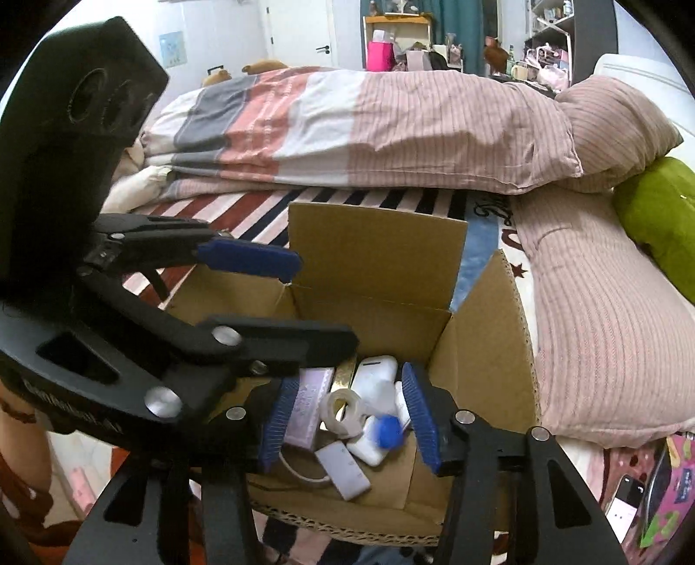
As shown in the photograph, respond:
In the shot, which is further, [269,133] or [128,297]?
[269,133]

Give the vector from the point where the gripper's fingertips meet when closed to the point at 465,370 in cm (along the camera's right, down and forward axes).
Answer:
(7.0, 0.8, 1.6)

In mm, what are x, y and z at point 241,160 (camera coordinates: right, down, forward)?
(-230, -300, 503)

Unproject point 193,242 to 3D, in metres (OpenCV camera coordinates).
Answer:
(-0.080, -0.028, 0.122)

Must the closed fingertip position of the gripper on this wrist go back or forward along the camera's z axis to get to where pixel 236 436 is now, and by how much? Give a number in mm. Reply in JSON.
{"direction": "back", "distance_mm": 61}

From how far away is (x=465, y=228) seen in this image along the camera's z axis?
0.159 metres

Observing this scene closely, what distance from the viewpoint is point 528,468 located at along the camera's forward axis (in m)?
0.052

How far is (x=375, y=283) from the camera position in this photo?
198mm

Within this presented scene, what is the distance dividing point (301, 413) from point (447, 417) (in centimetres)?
16.2

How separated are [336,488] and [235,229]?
1.473 feet

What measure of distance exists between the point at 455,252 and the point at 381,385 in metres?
0.131

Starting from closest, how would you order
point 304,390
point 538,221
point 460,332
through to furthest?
point 460,332, point 304,390, point 538,221

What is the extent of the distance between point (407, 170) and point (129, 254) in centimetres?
43.5

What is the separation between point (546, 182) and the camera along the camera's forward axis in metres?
0.293

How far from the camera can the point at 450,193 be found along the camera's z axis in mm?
502

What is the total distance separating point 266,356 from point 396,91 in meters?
0.570

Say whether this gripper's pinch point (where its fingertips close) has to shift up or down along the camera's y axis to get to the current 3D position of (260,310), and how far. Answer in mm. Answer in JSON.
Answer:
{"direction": "up", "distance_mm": 27}

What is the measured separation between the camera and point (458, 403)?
0.140 m

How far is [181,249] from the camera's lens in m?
0.117

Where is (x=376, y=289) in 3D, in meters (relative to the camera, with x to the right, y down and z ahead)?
(0.023, -0.005, 0.200)

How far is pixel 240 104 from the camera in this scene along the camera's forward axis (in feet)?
1.695

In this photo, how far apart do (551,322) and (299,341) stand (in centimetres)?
30.2

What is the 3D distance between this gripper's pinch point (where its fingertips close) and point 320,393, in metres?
0.108

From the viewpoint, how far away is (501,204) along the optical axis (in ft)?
1.501

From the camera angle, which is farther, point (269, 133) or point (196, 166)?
point (196, 166)

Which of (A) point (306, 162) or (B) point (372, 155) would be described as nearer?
(B) point (372, 155)

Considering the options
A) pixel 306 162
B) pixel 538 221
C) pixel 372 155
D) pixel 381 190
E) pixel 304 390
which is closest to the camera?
pixel 304 390
